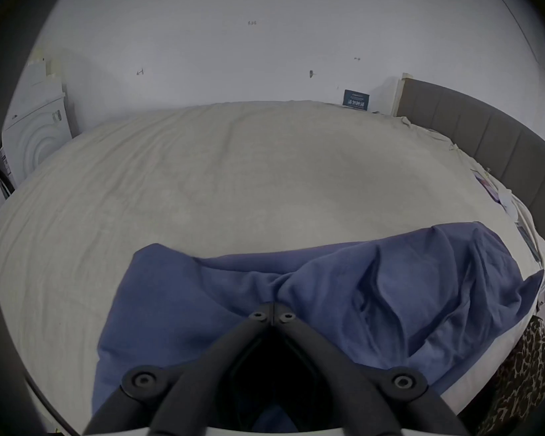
**Camera distance of the point at (412, 253)?**
roughly 145 millimetres

**What's the distance to the point at (340, 293) from the camera position?**
roughly 117 millimetres

**What's the distance between the point at (411, 214) and the point at (340, 293)?**
roughly 185 millimetres

**What's the spatial distance between the point at (412, 253) and the point at (412, 260)?**
roughly 8 millimetres

